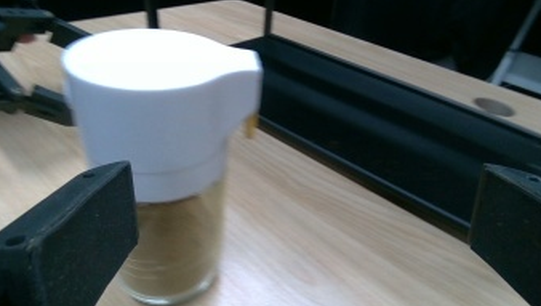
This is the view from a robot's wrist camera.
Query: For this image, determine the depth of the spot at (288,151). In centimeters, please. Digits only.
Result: 37.3
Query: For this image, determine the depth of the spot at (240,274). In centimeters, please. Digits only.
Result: 24.8
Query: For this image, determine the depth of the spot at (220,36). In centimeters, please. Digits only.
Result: 63.3
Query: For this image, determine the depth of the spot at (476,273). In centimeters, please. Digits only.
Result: 27.0
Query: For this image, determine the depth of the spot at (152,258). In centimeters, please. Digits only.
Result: 20.0
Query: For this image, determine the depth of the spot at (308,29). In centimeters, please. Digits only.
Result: 72.9
